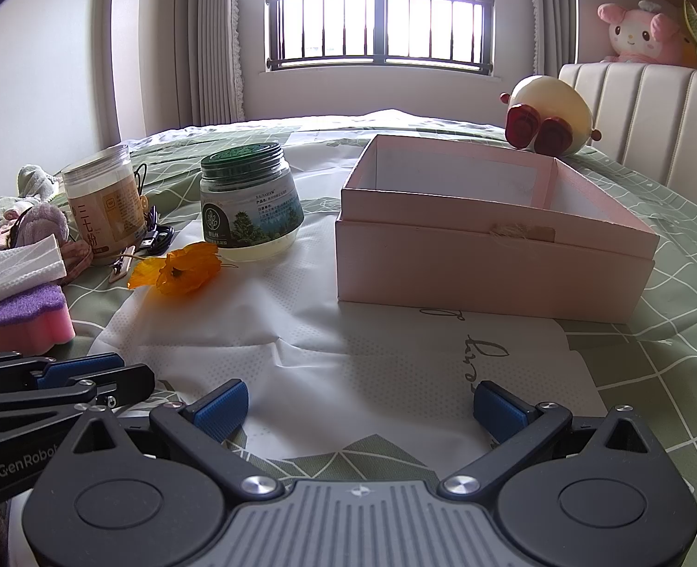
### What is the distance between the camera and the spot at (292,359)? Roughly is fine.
Depth: 16 cm.

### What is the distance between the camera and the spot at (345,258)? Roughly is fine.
Depth: 19 cm.

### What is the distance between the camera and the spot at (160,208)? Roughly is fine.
Depth: 36 cm.

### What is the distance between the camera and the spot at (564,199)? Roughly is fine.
Depth: 28 cm.

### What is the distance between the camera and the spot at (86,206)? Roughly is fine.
Depth: 24 cm.

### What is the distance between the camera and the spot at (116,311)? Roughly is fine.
Depth: 21 cm.

